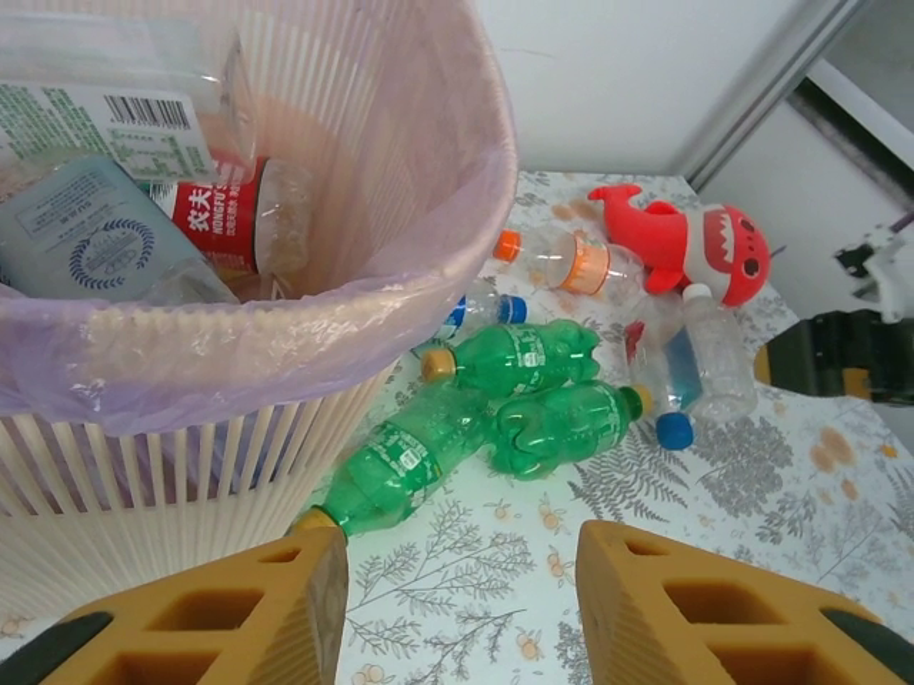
1. need width of the green bottle located at <506, 360>
Report lengths in cm. Just the number.
5.5
2. What's the range from the camera to the bin? Report lengths in cm. Just the number.
25.5
3. Depth comparison between the white cap and the green bottle located at <506, 360>: which is farther?
white cap
